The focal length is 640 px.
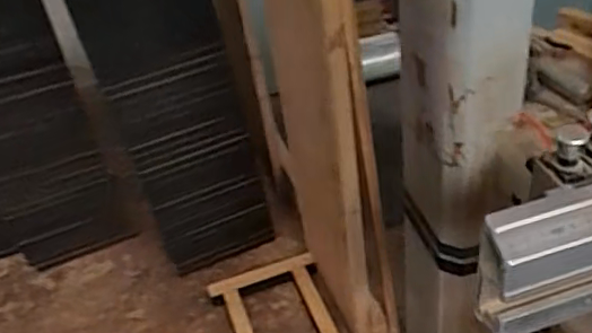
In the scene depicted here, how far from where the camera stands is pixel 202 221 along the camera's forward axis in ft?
4.044

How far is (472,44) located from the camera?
3.233 feet

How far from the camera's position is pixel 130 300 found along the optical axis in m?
1.202

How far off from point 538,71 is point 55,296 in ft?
3.330

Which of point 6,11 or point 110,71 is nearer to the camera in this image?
point 6,11

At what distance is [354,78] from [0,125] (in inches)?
28.25

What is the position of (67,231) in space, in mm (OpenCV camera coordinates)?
(-450, 132, 1330)

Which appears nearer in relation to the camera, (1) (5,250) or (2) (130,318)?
(2) (130,318)

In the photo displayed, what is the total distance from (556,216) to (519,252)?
34 millimetres

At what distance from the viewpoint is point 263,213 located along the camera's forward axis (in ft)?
4.084

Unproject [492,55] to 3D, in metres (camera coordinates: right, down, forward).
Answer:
(0.303, -0.172, 0.973)

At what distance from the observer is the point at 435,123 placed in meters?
1.102

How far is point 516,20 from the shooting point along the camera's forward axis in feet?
3.059

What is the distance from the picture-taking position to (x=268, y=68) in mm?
1224

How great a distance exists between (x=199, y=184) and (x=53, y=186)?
28.5 centimetres

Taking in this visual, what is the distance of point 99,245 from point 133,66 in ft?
1.339

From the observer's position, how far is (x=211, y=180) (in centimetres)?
117.6

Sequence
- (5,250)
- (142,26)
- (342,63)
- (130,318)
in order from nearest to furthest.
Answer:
1. (342,63)
2. (142,26)
3. (130,318)
4. (5,250)

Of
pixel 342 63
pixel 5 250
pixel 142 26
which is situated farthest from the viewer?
pixel 5 250

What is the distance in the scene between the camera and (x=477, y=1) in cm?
93.9

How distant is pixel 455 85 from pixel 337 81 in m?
0.382

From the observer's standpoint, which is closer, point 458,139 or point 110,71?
point 458,139

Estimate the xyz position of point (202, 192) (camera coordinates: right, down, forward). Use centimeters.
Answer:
(-16.8, 4.9, 120.1)
